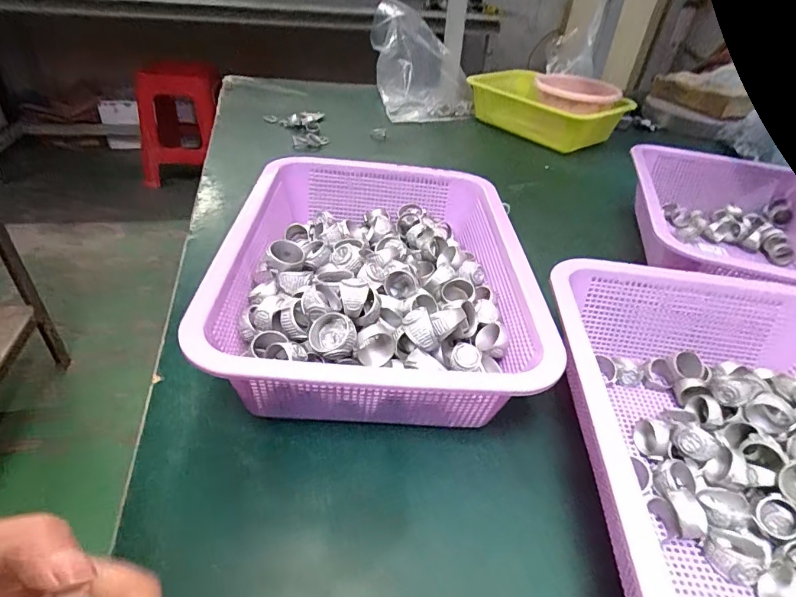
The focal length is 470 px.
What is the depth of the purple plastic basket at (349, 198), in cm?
39.3
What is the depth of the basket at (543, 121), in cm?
87.4
